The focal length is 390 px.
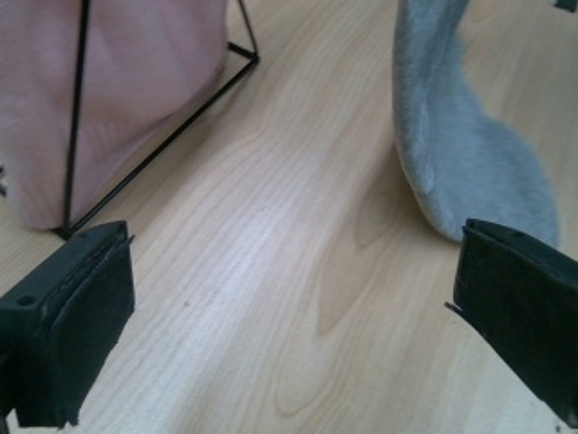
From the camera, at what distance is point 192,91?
0.743 ft

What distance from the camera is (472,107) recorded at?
308 mm

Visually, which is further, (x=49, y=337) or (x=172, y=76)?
(x=172, y=76)

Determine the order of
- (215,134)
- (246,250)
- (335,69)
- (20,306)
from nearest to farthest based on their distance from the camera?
1. (20,306)
2. (246,250)
3. (215,134)
4. (335,69)

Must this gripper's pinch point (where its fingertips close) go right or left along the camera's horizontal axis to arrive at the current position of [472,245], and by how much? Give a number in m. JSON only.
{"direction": "right", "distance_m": 0.042}

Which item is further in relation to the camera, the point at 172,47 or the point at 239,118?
the point at 239,118

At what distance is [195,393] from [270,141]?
15.8 centimetres

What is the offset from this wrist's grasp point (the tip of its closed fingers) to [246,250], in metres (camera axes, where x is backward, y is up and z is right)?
(-0.103, -0.011, -0.023)

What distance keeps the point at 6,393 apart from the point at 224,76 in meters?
0.261

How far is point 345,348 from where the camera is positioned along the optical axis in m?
0.199

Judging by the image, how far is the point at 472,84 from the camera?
329 millimetres

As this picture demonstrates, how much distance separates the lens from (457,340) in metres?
0.212

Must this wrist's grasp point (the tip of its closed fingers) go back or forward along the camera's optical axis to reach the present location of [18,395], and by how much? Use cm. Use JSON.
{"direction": "back", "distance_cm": 5.3}

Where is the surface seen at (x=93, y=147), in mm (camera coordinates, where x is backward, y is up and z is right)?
(-186, 35, -98)

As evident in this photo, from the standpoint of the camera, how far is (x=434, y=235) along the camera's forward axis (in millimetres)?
244

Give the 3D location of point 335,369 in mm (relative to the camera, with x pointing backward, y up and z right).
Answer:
(-193, -74, 22)

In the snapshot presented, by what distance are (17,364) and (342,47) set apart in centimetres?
32.2

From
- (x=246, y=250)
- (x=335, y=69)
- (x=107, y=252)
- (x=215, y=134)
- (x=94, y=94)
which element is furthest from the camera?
(x=335, y=69)

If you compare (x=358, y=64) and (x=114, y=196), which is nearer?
(x=114, y=196)

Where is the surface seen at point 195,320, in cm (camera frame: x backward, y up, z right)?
(-19.2, -5.2, -4.7)

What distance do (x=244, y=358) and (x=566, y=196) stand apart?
0.799 feet

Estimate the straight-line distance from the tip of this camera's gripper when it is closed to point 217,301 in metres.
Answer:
0.099

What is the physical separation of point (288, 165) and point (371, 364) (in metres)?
0.126

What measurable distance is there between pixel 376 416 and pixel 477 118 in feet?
0.736

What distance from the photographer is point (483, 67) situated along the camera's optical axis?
0.342m

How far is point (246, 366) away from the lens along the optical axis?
18.6 cm

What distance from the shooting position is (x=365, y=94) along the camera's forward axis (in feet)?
0.982
